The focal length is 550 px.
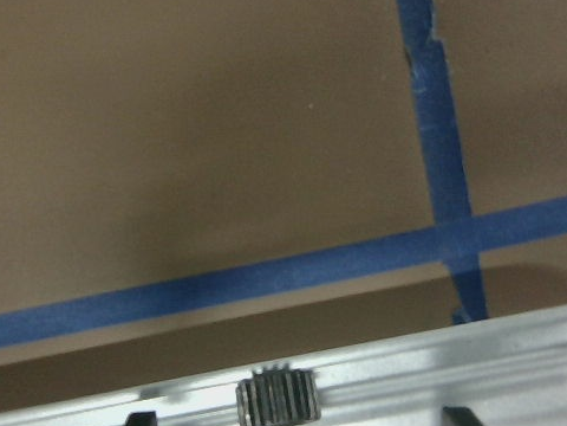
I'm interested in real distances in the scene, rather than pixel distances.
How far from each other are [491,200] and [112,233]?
0.11m

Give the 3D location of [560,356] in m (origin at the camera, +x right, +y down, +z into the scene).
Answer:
(0.077, 0.040, 0.155)

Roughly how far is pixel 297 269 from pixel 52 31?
0.09m

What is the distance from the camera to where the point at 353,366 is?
15.5 centimetres

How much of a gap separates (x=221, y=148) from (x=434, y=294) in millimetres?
72

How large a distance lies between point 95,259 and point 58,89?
0.160 ft

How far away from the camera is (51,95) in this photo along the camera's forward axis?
152 millimetres

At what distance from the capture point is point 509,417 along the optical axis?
0.16 metres

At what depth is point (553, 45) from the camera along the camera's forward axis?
148mm

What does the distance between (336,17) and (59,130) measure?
82 millimetres

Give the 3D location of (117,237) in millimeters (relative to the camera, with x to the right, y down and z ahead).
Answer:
(-48, 7, 156)

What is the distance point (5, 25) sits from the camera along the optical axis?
150 mm

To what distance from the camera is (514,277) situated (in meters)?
0.15

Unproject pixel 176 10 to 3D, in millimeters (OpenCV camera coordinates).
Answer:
(-29, -55, 149)

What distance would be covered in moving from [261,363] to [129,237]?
5.2 cm

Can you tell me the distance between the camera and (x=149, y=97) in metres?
0.15

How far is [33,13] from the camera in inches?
5.88

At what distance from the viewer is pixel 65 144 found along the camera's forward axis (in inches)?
6.03
